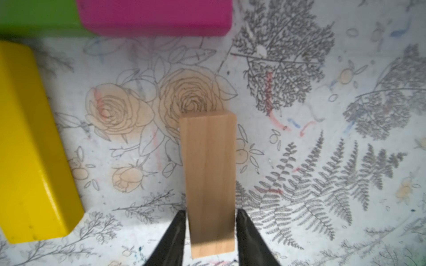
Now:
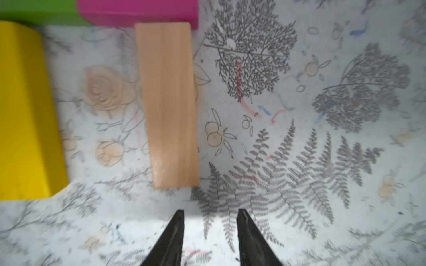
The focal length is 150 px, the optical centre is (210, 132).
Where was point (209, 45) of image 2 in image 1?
[237, 54]
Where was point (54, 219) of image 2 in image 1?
[71, 248]
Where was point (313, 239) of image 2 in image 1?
[331, 240]
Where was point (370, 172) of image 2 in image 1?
[391, 176]
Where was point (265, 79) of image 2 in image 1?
[296, 90]
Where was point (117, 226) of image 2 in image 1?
[139, 248]
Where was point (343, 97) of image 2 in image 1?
[375, 104]
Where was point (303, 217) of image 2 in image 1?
[324, 222]
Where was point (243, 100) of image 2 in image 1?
[272, 113]
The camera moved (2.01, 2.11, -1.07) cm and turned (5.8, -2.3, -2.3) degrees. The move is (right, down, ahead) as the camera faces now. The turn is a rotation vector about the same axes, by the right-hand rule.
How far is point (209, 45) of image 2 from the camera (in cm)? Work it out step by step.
Match in image 1: (237, 54)
Lens distortion: small, but non-square pixels can throw off triangulation
Depth: about 9.5 cm
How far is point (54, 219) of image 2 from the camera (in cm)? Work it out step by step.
Match in image 1: (71, 248)
Lens distortion: small, but non-square pixels can throw off triangulation
Depth: about 10.8 cm
